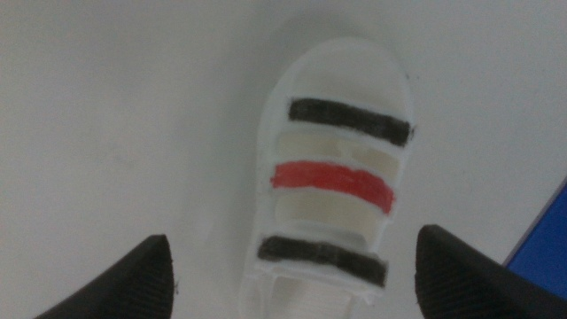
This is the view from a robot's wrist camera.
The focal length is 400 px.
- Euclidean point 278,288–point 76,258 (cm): 9.1
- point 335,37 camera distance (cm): 16.7
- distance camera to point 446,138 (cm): 16.8
